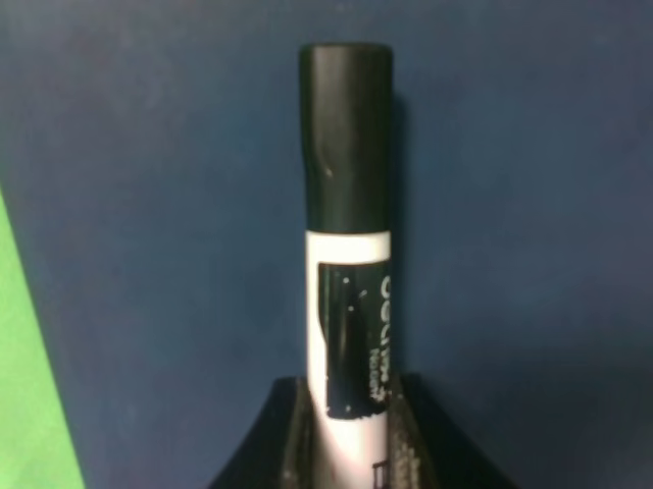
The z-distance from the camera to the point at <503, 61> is 13.5 cm.
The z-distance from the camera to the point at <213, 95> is 13.1 cm.
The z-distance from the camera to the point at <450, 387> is 14.7 cm.
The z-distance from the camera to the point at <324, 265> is 11.0 cm.
